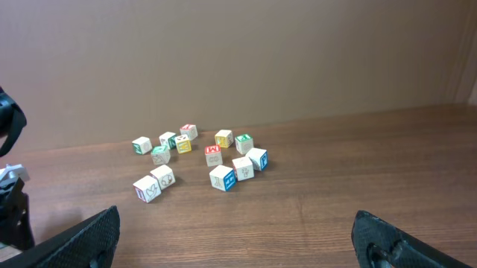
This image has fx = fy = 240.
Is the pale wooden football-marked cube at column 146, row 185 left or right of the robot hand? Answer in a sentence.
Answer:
From the hand's current position, the pale wooden football-marked cube at column 146, row 185 is to the left.
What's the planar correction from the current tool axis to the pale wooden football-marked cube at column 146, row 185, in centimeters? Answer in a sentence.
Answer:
To line the gripper up with the pale wooden football-marked cube at column 146, row 185 in its own frame, it should move 15.3 centimeters to the left and 17.8 centimeters down.
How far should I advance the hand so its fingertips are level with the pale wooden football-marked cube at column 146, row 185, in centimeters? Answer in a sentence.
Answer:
In the pointing direction, the distance still to close between the jaws and the pale wooden football-marked cube at column 146, row 185 is 26.0 centimeters.
